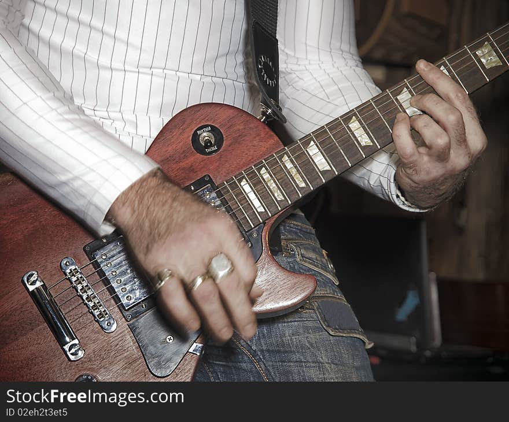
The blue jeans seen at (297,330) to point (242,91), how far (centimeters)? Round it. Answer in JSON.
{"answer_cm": 31}
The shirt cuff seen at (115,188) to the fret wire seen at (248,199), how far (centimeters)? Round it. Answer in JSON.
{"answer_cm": 15}
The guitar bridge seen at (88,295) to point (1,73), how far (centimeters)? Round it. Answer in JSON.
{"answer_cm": 24}
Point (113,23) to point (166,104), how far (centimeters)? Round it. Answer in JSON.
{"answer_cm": 11}
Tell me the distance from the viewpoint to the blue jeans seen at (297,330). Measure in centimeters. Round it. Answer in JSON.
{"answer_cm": 93}
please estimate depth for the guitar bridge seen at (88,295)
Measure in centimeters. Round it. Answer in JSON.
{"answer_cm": 83}
